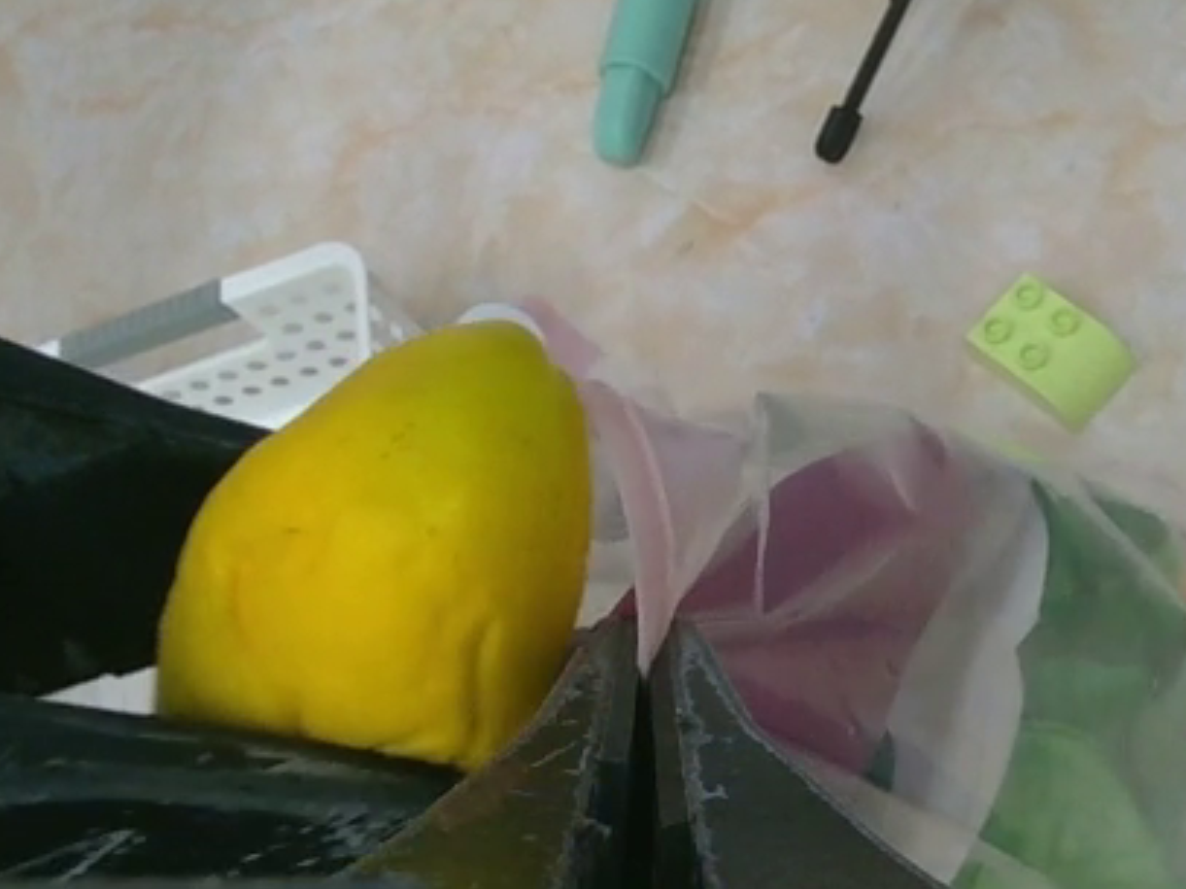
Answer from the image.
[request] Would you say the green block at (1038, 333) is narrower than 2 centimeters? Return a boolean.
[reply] false
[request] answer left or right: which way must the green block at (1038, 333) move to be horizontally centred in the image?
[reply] left
